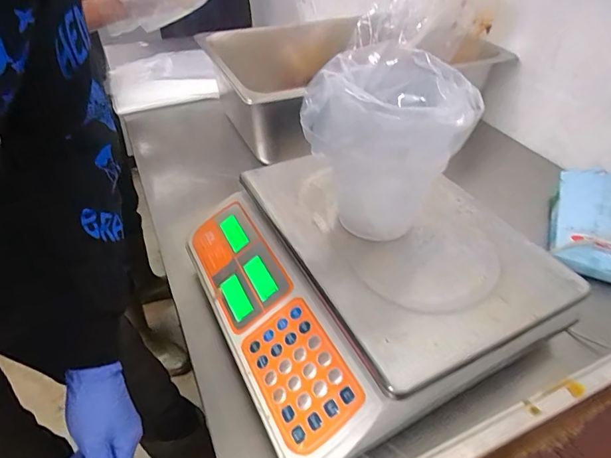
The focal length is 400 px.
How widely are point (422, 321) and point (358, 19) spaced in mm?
756

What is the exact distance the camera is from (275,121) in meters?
0.666

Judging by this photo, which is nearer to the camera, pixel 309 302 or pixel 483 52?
pixel 309 302

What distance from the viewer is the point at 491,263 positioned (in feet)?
1.312

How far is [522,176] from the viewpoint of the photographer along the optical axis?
764 mm

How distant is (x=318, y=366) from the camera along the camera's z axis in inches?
13.83

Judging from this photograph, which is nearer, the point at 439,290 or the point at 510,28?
the point at 439,290

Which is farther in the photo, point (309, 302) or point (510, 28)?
point (510, 28)

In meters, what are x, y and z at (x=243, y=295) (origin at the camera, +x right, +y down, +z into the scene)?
(-0.066, 0.071, 0.428)

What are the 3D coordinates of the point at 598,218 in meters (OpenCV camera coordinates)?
(0.448, -0.016, 0.618)

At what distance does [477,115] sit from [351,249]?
0.168 metres

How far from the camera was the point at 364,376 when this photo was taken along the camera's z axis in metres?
0.326

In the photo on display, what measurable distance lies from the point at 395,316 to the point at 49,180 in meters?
0.353

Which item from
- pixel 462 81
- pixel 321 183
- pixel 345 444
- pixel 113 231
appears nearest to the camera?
pixel 345 444

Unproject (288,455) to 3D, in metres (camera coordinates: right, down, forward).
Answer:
(-0.014, 0.181, 0.324)

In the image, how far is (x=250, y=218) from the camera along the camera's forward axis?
0.481m

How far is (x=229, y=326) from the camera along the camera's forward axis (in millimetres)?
412

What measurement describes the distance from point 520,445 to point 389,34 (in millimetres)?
801

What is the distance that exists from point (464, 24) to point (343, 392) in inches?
30.10

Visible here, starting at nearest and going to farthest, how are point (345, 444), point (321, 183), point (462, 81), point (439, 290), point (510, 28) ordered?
point (345, 444), point (462, 81), point (439, 290), point (321, 183), point (510, 28)

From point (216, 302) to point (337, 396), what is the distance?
0.175 meters

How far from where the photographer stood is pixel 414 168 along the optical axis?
348 mm

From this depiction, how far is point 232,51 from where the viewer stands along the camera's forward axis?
97.3 cm
